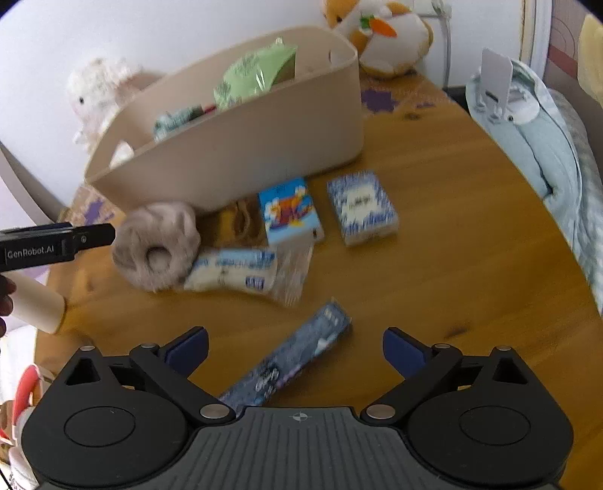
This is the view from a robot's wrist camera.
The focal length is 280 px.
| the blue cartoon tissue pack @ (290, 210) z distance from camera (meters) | 0.243 |
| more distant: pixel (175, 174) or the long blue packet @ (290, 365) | pixel (175, 174) |
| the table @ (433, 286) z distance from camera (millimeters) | 206 |
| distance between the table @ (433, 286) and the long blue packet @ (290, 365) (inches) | 4.9 |
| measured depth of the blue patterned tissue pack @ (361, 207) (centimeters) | 22.8 |
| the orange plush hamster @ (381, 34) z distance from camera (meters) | 0.286 |
